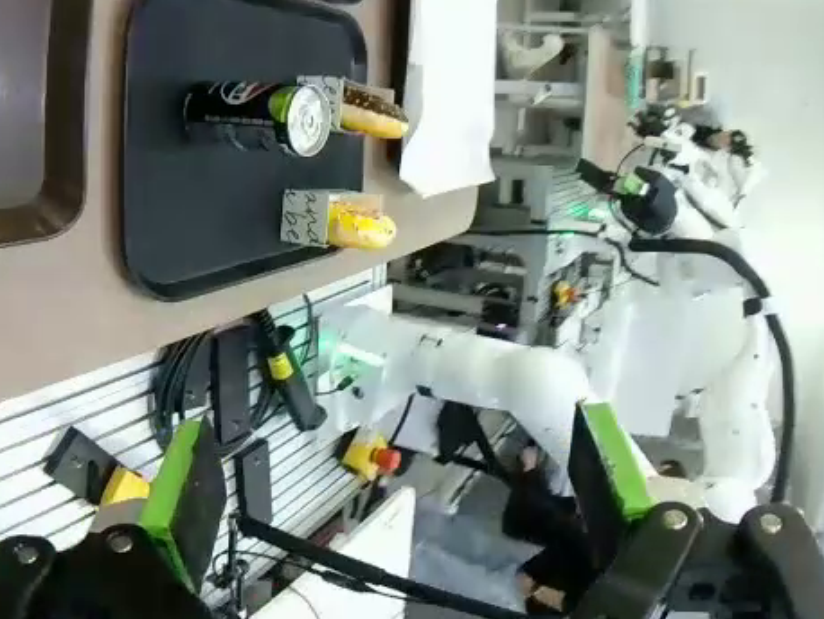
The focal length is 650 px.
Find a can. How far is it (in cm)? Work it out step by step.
Pixel: (265, 117)
Edge pixels: (255, 148), (259, 83)
Span in pixels = √((259 - 255)² + (148 - 83)²) = 65 px
Actual span ≈ 4.7 cm
Distance = focal length · actual span / span in pixels = 650 · 4.7 / 65 = 47.0 cm
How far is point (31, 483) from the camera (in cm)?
54.4
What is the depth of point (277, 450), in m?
0.939
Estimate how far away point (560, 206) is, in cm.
265.6
